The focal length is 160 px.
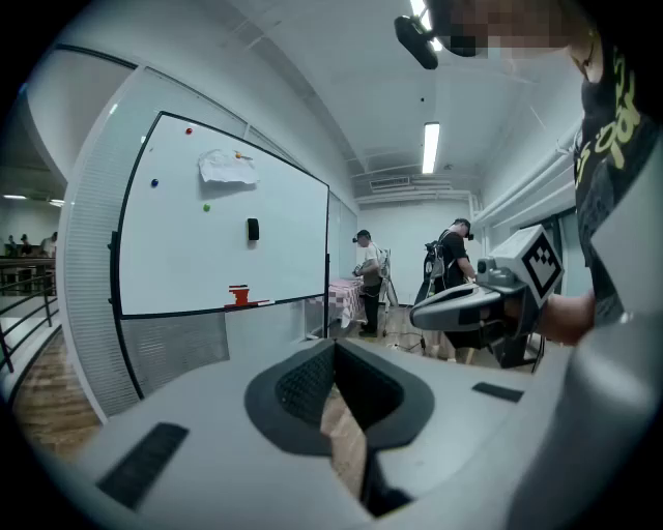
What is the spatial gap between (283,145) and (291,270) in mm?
1615

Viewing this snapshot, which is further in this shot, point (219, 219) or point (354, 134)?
point (354, 134)

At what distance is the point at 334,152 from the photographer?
2757 mm

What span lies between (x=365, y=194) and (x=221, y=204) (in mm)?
4104

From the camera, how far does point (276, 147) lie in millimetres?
1446

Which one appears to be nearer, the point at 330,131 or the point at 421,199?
the point at 330,131

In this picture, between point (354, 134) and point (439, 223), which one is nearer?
point (354, 134)

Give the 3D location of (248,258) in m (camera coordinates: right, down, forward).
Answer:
(-0.415, -0.037, 0.727)

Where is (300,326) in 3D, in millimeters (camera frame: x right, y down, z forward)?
(-387, 792, 1920)

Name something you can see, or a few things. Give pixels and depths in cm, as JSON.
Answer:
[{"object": "eraser", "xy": [253, 228], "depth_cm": 70.9}]

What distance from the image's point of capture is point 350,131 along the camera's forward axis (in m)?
2.37

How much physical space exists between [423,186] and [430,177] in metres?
0.32

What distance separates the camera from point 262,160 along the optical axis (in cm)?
75.0

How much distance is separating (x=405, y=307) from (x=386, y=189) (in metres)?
3.12

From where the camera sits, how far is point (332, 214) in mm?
2830

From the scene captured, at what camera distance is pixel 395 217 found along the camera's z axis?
4.08 m

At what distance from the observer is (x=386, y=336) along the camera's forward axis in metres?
2.17

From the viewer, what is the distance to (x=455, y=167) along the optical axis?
2.72 m
